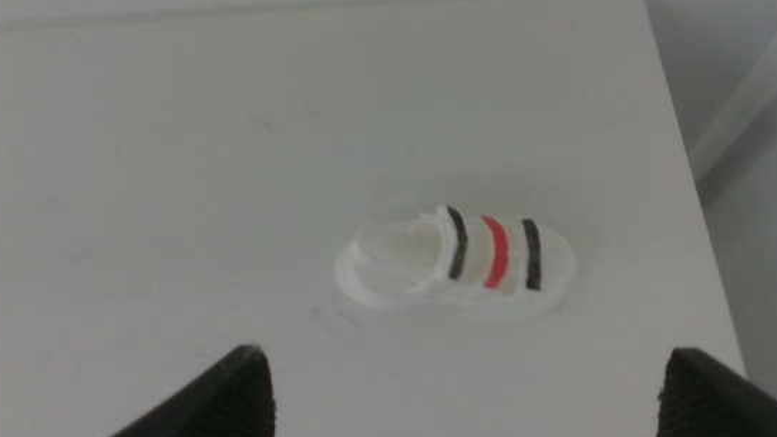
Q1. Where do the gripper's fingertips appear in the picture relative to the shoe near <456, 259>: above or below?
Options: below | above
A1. below

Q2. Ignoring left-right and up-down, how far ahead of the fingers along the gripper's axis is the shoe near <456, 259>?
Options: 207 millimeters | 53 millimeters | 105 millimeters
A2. 207 millimeters

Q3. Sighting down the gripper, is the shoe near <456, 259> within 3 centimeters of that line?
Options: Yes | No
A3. No

